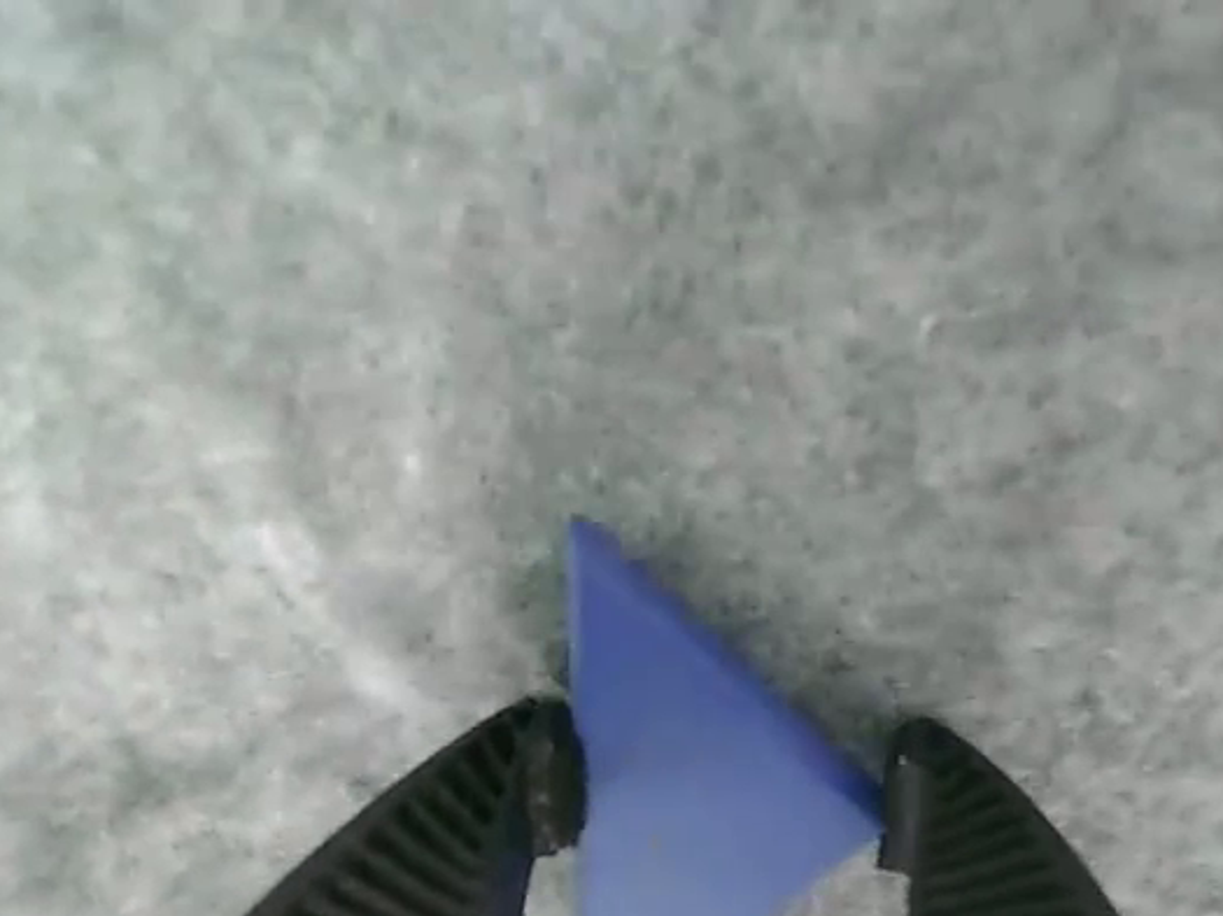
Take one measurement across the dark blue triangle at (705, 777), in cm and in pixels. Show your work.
Real size: about 2.9 cm
Edge pixels: (590, 783), (860, 771)
Size in pixels = sqrt((860 - 590)^2 + (783 - 771)^2) = 270 px
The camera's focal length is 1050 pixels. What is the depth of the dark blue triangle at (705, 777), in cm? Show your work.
Distance = focal length * real size / size in pixels = 1050 * 2.9 / 270 = 11.3 cm
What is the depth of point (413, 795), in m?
0.101
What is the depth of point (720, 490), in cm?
10.6
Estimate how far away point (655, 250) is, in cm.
9.8
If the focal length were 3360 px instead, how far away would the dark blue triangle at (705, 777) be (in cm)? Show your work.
Distance = focal length * real size / size in pixels = 3360 * 2.9 / 270 = 36.1 cm
